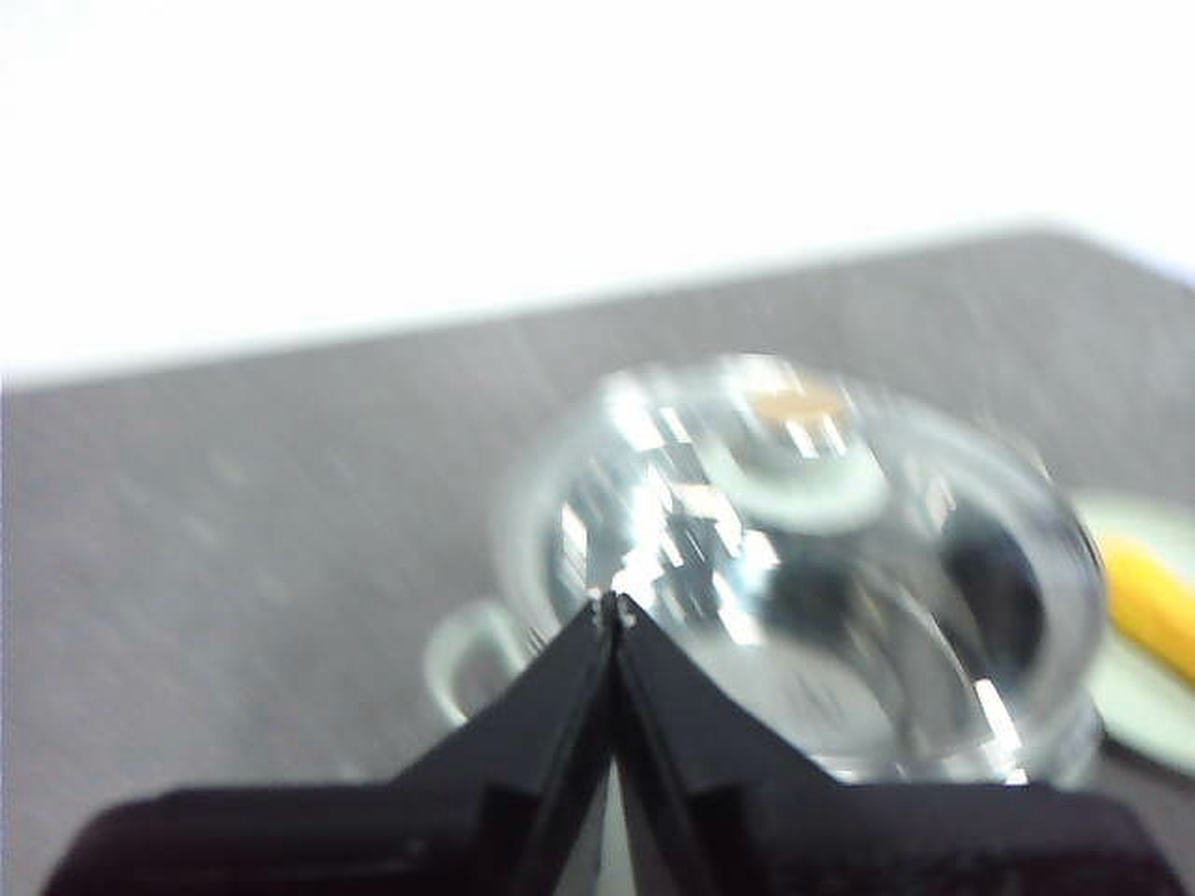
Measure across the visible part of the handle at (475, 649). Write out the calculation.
Physical size ≈ 3.9 cm
Edges: (429, 693), (510, 618)
Size in the image = √((510 − 429)² + (693 − 618)²) = 110 px
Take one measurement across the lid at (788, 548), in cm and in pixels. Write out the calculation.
Physical size ≈ 23.5 cm
Edges: (543, 440), (1079, 677)
Size in the image = √((1079 − 543)² + (677 − 440)²) = 586 px
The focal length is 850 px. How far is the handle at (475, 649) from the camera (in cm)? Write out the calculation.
Distance = focal length × physical size / size in the image = 850 × 3.9 / 110 = 30.1 cm
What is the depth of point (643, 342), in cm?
76.7
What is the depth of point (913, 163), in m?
0.93
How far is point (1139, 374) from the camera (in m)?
0.71
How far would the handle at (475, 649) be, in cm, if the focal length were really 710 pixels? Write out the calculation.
Distance = focal length × physical size / size in the image = 710 × 3.9 / 110 = 25.2 cm
